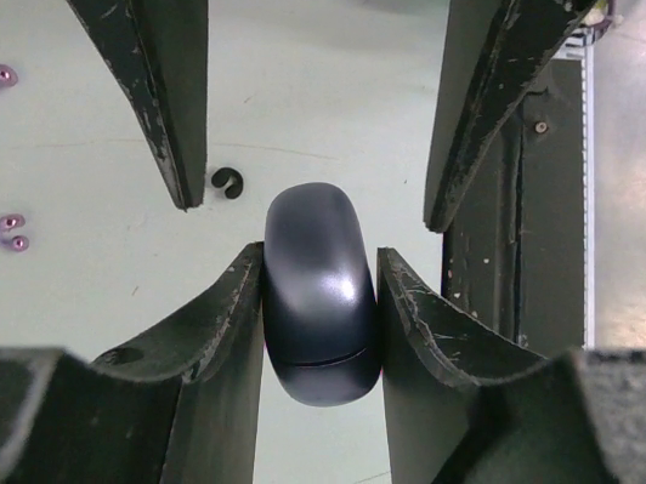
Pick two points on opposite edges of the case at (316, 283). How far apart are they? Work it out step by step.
Physical size ≈ 5.7 cm
Edge pixels: (308, 184), (328, 405)
Size in pixels = √((328 − 308)² + (405 − 184)²) = 222 px
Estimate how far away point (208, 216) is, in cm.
41.8
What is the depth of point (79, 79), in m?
0.42
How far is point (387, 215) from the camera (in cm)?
43.6
